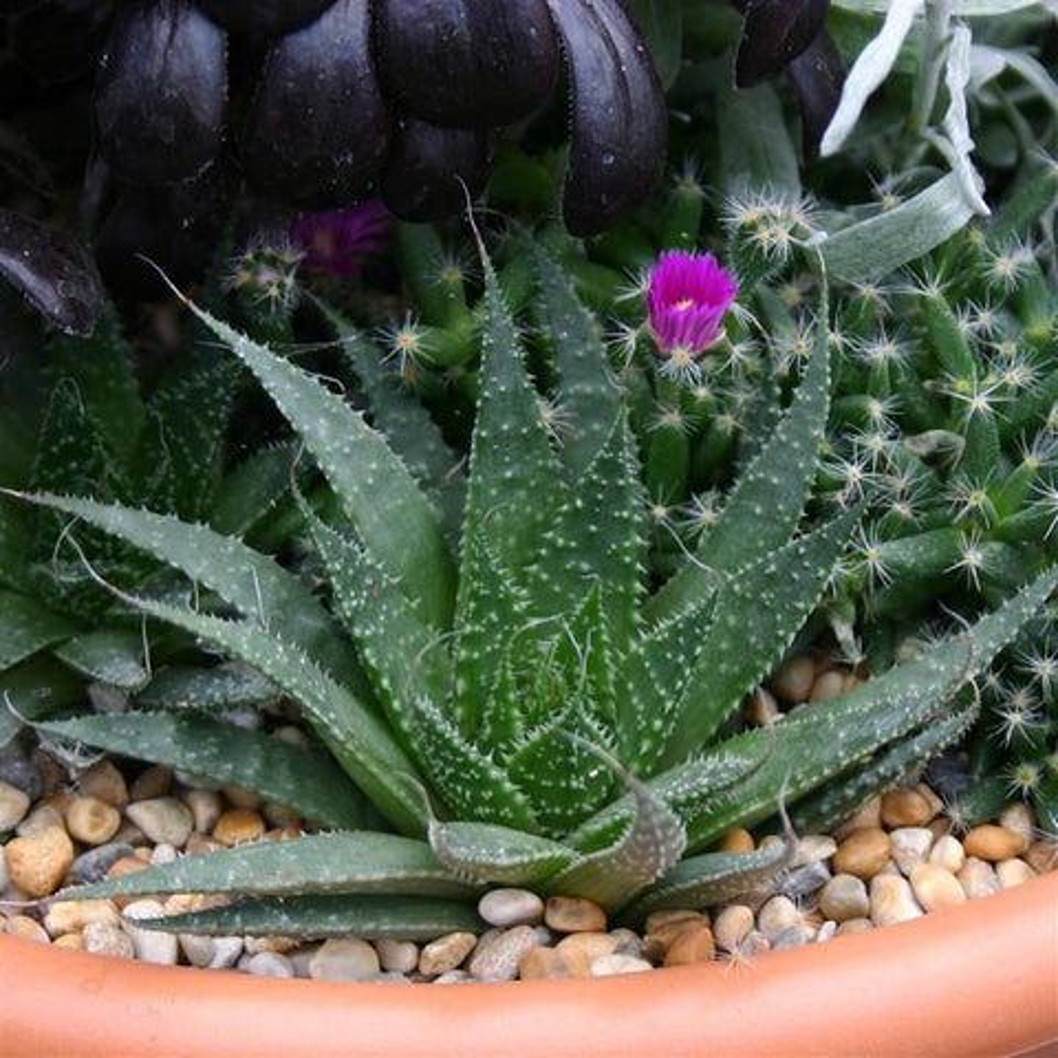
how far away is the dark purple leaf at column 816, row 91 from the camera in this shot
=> The camera is 21.2 in from the dark purple leaf at column 816, row 91.
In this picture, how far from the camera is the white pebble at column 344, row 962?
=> Close to 18.3 in.
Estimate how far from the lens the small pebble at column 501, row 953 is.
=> Estimated at 18.1 in.
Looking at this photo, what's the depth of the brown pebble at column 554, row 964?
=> Looks like 17.9 in.
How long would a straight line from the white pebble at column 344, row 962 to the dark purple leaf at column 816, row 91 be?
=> Approximately 8.1 in.
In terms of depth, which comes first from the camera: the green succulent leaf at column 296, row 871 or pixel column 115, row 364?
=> Closer: the green succulent leaf at column 296, row 871
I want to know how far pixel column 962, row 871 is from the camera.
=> Approximately 19.5 in.
